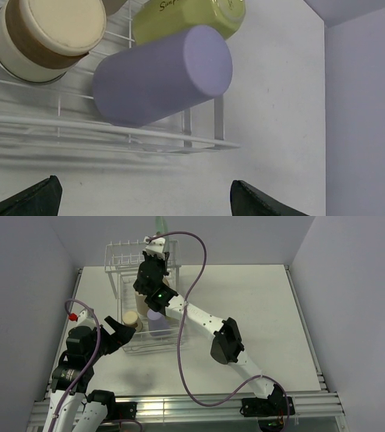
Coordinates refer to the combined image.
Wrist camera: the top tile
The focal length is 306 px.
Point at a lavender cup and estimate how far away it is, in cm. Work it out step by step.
Location: (165, 76)
Edges: (149, 42), (176, 113)
Apparent span = √((176 − 149)² + (113 − 42)²) = 76 px
Actual span ≈ 6.7 cm
Distance from the camera = focal length × actual span ÷ apparent span = 306 × 6.7 ÷ 76 = 27.0 cm
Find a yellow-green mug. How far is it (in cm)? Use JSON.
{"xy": [192, 6], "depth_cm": 29.5}
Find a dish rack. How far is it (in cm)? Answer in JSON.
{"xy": [96, 126], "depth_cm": 21.8}
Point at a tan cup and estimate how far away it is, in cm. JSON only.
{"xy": [57, 14], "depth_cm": 21.5}
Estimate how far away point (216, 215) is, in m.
0.506
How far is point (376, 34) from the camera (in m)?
0.799
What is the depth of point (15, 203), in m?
0.107
